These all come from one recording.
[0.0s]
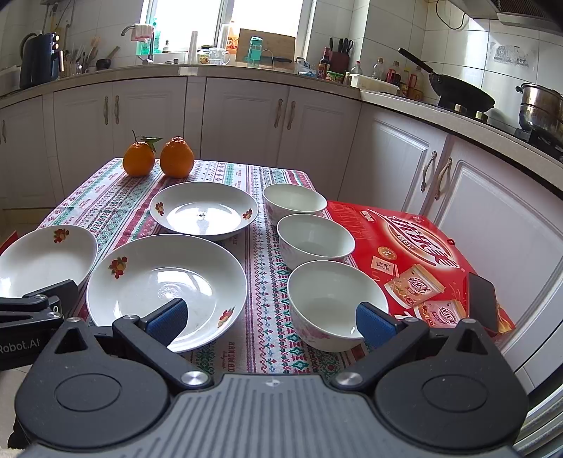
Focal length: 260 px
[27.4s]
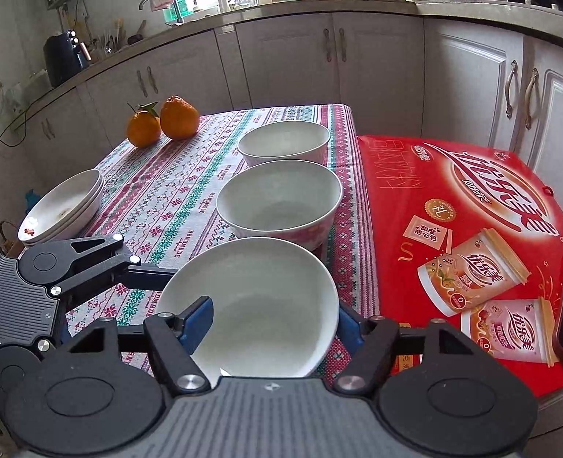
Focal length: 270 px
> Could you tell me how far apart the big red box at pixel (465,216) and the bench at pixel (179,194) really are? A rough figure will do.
371 mm
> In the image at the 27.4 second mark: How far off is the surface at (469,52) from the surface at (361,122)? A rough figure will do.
623 mm
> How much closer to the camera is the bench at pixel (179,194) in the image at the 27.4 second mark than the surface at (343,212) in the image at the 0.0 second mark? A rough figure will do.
209 mm
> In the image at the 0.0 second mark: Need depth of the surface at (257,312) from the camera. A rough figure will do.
295 mm
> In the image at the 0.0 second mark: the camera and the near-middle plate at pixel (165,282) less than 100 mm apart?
no
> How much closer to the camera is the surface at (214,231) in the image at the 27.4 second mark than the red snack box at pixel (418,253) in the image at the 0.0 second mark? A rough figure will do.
193 mm
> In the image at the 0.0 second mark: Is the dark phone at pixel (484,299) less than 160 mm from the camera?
no
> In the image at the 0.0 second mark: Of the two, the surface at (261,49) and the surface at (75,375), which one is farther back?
the surface at (261,49)
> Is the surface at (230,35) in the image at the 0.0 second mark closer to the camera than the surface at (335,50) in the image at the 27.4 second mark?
no
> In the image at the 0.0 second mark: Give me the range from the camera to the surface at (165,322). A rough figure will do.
105 mm
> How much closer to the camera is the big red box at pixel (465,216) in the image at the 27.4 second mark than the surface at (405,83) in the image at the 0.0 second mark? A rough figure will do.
957 mm
